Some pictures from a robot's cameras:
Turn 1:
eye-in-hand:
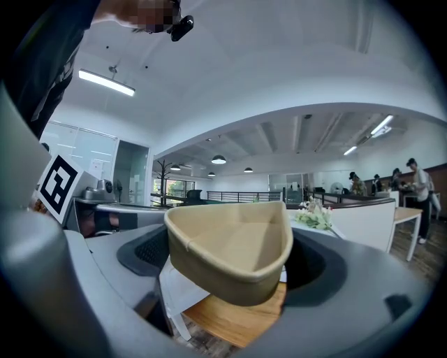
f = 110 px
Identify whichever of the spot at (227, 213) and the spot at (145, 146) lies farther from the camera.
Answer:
spot at (145, 146)
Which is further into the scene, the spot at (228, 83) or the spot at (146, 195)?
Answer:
spot at (146, 195)
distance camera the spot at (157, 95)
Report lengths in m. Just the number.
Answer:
2.16
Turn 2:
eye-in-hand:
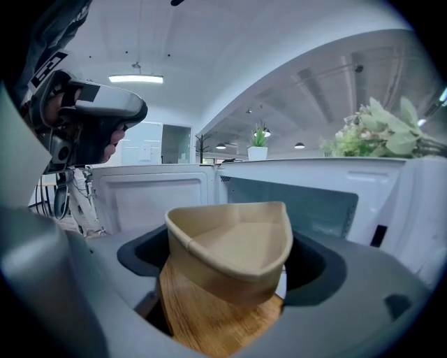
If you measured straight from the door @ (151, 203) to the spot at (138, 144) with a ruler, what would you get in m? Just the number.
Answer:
3.34
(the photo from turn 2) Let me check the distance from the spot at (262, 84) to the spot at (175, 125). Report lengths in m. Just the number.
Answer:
2.75
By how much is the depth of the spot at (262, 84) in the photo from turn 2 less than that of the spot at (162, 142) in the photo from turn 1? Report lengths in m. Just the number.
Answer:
1.66
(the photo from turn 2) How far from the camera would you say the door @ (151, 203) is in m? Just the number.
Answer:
0.26
